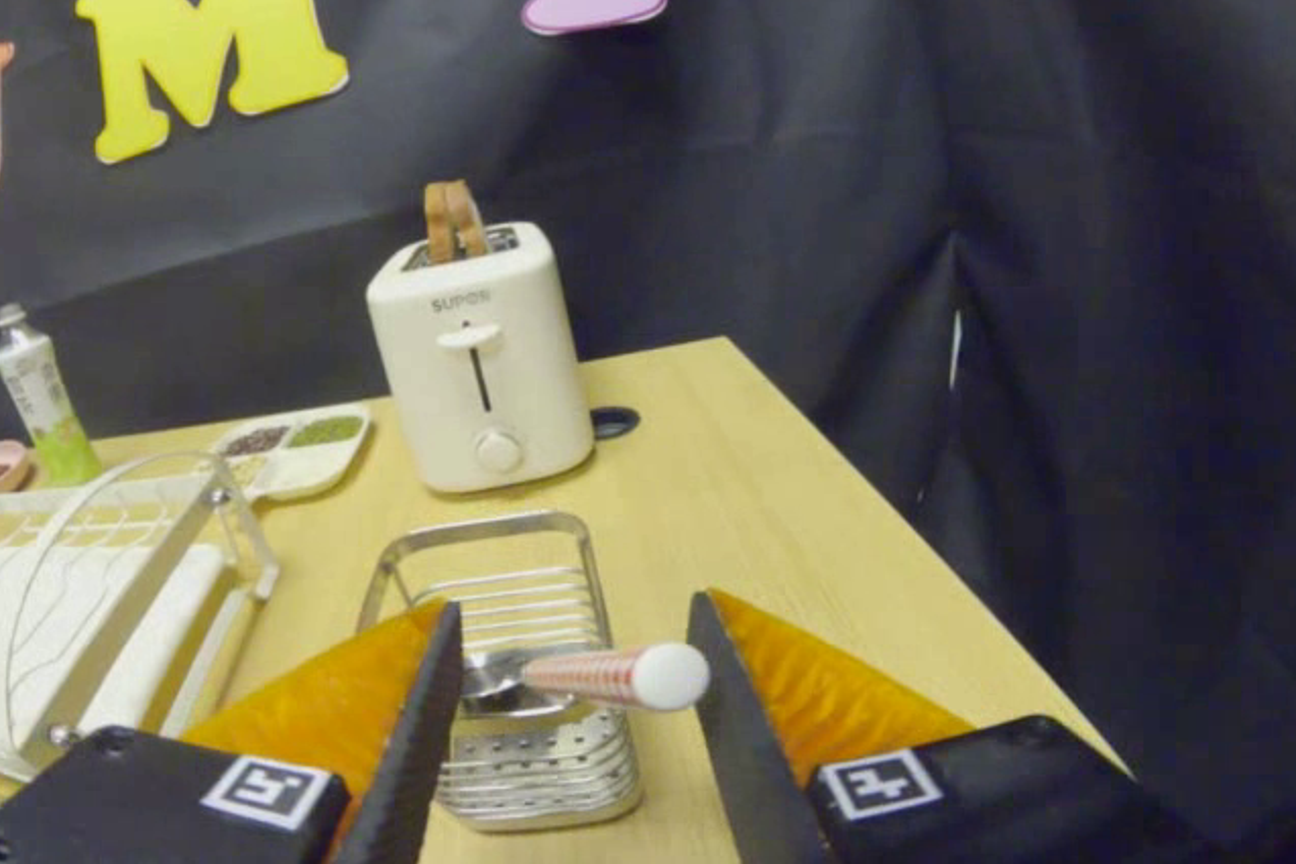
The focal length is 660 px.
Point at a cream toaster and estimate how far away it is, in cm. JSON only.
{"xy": [462, 312], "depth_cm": 37.4}
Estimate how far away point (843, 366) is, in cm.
77.3
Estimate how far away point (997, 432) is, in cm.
68.2
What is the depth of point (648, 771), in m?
0.187
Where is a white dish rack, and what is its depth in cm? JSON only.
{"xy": [110, 623], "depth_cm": 18.9}
